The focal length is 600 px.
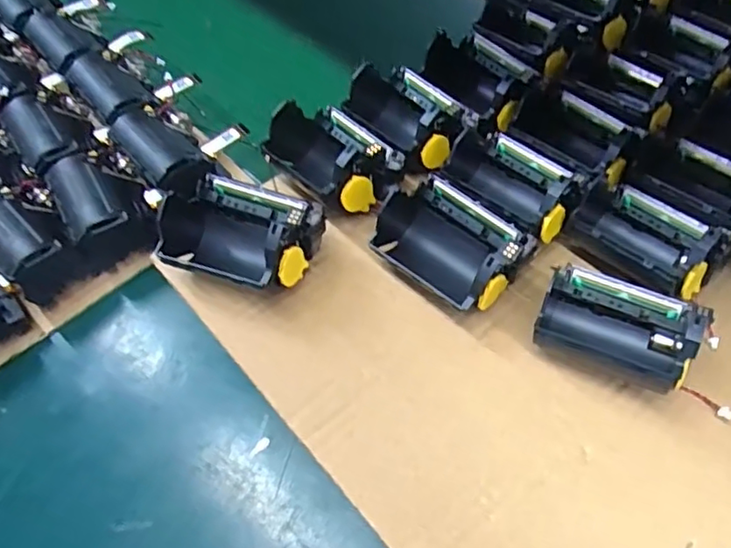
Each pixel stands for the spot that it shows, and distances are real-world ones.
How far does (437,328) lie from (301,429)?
0.268 ft

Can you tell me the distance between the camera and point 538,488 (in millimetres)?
256

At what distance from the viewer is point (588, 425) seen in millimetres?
270

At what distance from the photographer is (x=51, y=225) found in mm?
365

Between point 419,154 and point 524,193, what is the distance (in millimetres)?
64

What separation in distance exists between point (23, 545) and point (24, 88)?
28.5 cm

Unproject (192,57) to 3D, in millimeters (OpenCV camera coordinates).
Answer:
(-136, -171, 488)

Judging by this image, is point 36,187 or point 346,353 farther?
point 36,187

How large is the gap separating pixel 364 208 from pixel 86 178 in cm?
17.3

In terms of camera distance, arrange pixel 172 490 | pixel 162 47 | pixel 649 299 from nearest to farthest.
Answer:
pixel 649 299 < pixel 172 490 < pixel 162 47

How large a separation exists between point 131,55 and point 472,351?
1.114ft

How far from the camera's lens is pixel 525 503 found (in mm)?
253

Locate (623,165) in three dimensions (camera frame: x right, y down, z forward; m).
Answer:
(0.144, -0.060, 0.326)

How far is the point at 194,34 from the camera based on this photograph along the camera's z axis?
0.511 m

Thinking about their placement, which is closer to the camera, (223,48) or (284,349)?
(284,349)

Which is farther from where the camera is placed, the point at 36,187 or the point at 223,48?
the point at 223,48

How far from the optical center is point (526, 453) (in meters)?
0.265

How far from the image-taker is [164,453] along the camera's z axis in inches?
13.14

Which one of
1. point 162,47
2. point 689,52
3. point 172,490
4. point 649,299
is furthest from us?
point 162,47

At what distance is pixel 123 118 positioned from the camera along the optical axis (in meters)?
0.397

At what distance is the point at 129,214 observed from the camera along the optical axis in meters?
0.369

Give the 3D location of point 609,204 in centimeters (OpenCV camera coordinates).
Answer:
(13.8, -3.9, 33.1)

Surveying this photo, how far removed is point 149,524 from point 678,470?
10.10 inches
